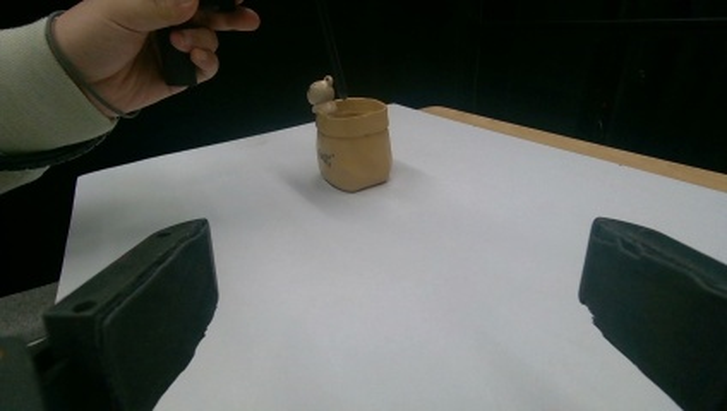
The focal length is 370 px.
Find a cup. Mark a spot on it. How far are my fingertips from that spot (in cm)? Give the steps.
Where the fingertips would meet: pixel (392, 234), depth ≈ 11.2 cm
Cup: pixel (352, 144), depth ≈ 35.2 cm
Ahead = object depth − fingertip depth = 35.2 − 11.2 = 24.0 cm
Right of the fingertips ≈ -1.8 cm
Down from the fingertips ≈ -6.7 cm
Straight-line distance = √(ahead² + right² + down²) = √(24.0² + (-1.8)² + (-6.7)²) = 25.0 cm
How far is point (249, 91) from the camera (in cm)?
104.6
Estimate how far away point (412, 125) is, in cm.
56.1
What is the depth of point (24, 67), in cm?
24.4
